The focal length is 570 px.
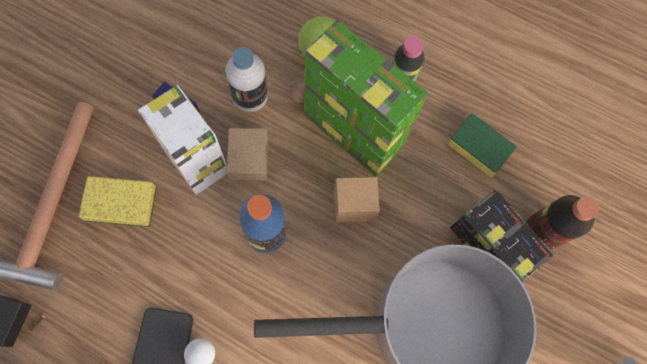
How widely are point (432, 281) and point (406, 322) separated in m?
0.07

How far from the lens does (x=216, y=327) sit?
0.84 meters

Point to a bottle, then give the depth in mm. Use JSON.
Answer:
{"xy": [263, 223], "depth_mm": 744}

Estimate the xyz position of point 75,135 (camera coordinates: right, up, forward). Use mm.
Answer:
(-389, 73, 893)

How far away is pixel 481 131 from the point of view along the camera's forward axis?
918 mm

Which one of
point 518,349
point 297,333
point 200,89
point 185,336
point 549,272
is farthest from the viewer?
point 200,89

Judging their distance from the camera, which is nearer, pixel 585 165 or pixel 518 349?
pixel 518 349

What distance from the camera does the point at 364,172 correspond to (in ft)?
3.02

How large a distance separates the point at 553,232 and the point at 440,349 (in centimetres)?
23.6

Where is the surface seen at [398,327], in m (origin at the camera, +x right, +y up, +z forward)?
(0.112, -0.215, 0.844)

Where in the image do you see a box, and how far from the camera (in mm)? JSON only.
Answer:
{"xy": [247, 154], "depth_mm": 880}

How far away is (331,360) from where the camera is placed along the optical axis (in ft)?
2.72

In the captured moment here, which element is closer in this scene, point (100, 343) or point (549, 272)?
point (100, 343)

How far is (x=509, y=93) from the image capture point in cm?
97.2

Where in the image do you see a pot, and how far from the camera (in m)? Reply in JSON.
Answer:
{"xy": [439, 313], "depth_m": 0.853}

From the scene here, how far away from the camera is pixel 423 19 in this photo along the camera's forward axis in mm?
1009

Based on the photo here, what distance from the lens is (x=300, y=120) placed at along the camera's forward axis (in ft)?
3.09

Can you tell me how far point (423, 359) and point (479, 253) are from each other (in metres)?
0.18

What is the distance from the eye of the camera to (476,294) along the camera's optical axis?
86.4 cm

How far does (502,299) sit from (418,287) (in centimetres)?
12.3
